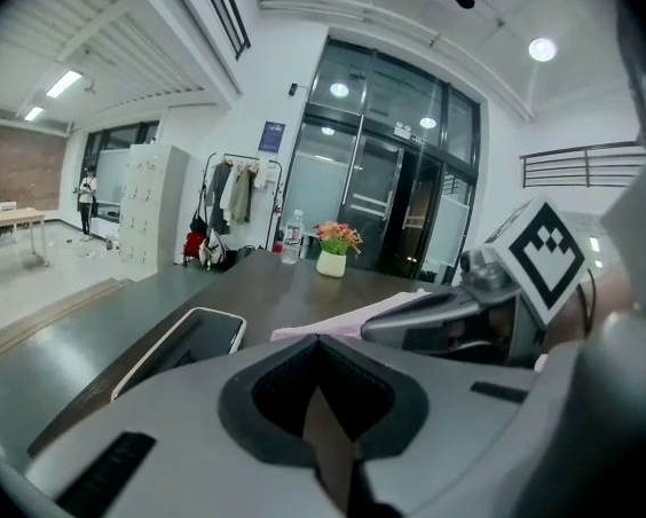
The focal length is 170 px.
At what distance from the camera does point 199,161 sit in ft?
6.534

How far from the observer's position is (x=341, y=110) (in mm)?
2194

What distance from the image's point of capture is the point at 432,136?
8.189ft

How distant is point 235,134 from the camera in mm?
1950

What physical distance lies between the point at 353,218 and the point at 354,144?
3.830 feet

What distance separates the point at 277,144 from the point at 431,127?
2824 millimetres

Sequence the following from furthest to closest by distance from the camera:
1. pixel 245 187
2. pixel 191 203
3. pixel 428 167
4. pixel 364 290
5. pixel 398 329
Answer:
pixel 428 167 > pixel 191 203 > pixel 245 187 > pixel 364 290 > pixel 398 329

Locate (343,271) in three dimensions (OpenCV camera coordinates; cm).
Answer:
(7.3, 4.4, 63.0)

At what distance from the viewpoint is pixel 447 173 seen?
8.824ft

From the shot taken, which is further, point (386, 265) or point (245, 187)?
point (386, 265)

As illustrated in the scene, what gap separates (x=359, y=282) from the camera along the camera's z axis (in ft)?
2.010

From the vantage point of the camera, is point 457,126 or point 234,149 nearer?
point 234,149

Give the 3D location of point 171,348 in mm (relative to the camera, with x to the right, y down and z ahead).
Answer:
(-155, 96, 132)

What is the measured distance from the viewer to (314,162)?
8.124 ft

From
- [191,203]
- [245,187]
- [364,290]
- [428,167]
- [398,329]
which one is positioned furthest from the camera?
[428,167]

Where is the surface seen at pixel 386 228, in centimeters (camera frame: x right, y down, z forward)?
(105.6, -49.5, 276.9)

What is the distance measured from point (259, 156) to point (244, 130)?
48.6 centimetres

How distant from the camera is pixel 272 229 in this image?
8.107 feet

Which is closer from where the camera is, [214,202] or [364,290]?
[364,290]

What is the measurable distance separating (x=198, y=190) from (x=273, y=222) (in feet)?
4.114

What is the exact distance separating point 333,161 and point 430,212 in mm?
1878

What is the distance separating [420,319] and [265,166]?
2.266 metres

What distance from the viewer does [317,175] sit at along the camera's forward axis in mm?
2534
